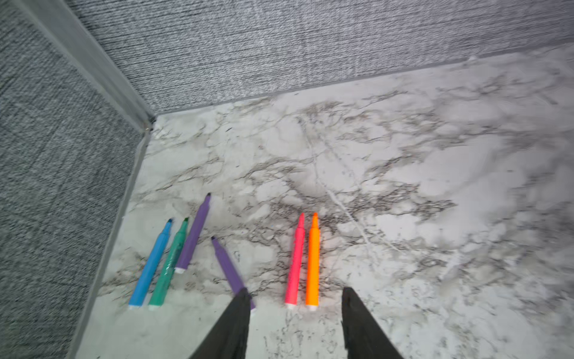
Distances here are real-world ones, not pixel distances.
Q: Please give distance of the spot at [472, 264] from the spot at [238, 325].
A: 0.321 m
Q: Estimate the distance between the camera and the spot at [447, 201].
A: 0.306 m
Q: Which of the two, the spot at [288, 114] or the spot at [399, 211], is further from the camera?
A: the spot at [288, 114]
